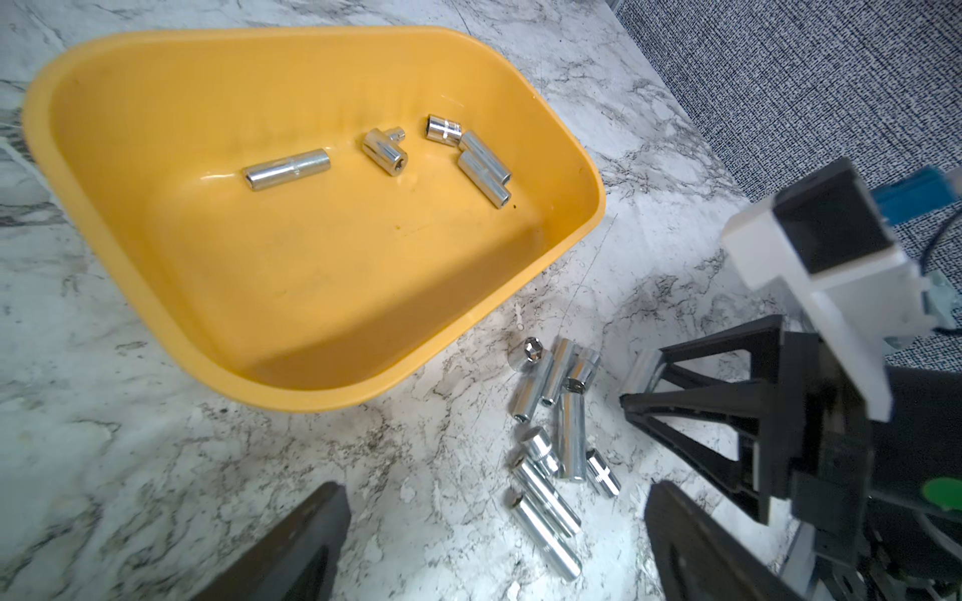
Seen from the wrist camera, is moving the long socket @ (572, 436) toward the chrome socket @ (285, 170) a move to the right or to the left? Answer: Left
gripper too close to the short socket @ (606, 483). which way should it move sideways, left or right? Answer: Left
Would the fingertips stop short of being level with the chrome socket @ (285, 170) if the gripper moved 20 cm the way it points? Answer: No
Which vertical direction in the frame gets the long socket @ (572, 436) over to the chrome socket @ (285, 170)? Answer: Up
